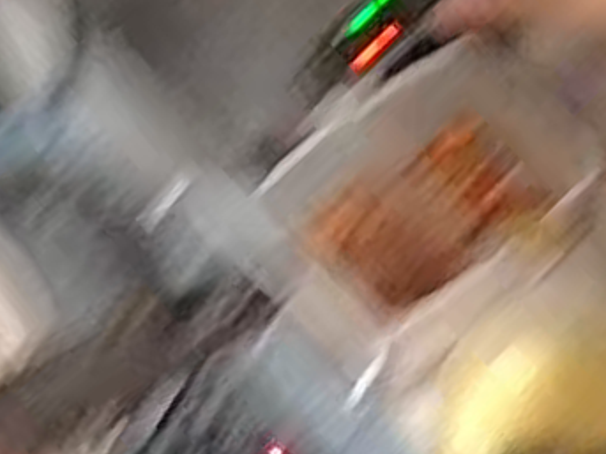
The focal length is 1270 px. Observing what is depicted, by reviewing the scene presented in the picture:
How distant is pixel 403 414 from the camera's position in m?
0.538

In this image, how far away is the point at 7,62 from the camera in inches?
26.84

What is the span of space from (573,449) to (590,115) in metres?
0.145

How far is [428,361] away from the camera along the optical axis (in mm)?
544

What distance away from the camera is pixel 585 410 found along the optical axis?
53.9 cm

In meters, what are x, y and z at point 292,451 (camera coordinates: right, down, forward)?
(-0.004, 0.088, 0.505)

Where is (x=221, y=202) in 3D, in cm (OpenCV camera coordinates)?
(-3.6, -1.1, 57.1)

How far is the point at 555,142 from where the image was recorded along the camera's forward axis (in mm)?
554

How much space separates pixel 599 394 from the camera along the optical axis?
1.764 feet

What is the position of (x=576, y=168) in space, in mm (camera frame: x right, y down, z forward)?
(120, -26, 553)

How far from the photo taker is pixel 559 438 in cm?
53.8

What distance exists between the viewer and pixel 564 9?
21.66 inches

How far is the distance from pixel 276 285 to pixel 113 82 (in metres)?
0.172

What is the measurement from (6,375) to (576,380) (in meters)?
0.265

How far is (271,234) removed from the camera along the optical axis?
0.564 meters
